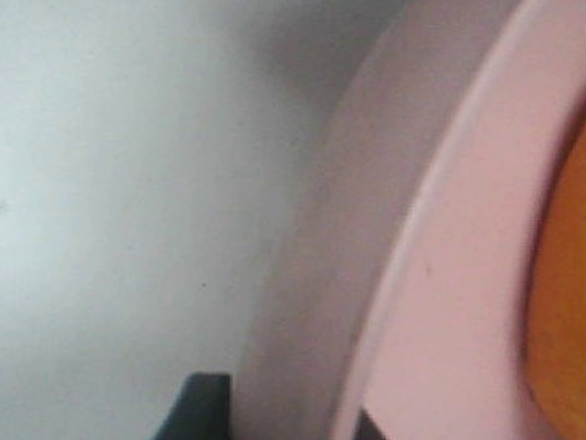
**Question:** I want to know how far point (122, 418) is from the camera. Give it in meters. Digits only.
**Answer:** 0.204

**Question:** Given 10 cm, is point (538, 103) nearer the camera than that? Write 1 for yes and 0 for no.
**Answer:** 0

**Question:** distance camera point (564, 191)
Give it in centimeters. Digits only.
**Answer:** 14.6

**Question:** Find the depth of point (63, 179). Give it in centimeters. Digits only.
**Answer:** 17.9

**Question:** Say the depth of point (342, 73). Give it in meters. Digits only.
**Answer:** 0.227

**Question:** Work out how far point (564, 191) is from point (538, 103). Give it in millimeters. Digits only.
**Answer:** 18

